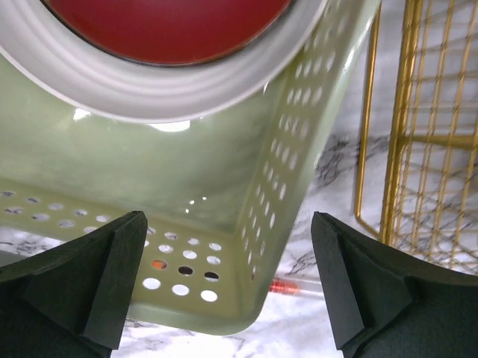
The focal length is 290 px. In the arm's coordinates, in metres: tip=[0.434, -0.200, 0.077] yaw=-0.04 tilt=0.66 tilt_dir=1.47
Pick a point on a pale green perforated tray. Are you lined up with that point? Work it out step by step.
Pale green perforated tray: at (222, 183)
Spot straight below the gripper: (227, 192)
Error right in the picture ≈ -0.003 m
Error up in the picture ≈ 0.007 m
Picture right, in the arm's axes = (cos(yaw), sin(yaw)) = (cos(-0.04), sin(-0.04)) = (0.999, -0.040)
Picture up, in the arm's axes = (-sin(yaw), cos(yaw)) = (0.040, 0.999)
Move = error right × picture right + error up × picture up = -0.003 × (0.999, -0.040) + 0.007 × (0.040, 0.999) = (-0.003, 0.007) m
Goal = tip + move = (0.434, -0.200) + (-0.003, 0.007) = (0.431, -0.193) m
Distance to move = √((-0.003)² + 0.007²) = 0.008 m
Lined up (within 0.02 m)? 0.008 < 0.02, so yes
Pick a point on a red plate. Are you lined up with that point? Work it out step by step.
Red plate: at (172, 33)
Spot straight below the gripper: (227, 192)
Error right in the picture ≈ -0.030 m
Error up in the picture ≈ 0.096 m
Picture right, in the arm's axes = (cos(yaw), sin(yaw)) = (cos(-0.04), sin(-0.04)) = (0.999, -0.040)
Picture up, in the arm's axes = (-sin(yaw), cos(yaw)) = (0.040, 0.999)
Move = error right × picture right + error up × picture up = -0.030 × (0.999, -0.040) + 0.096 × (0.040, 0.999) = (-0.026, 0.097) m
Goal = tip + move = (0.434, -0.200) + (-0.026, 0.097) = (0.408, -0.103) m
Distance to move = √((-0.026)² + 0.097²) = 0.100 m
Lined up (within 0.02 m)? 0.100 ≥ 0.02, so no
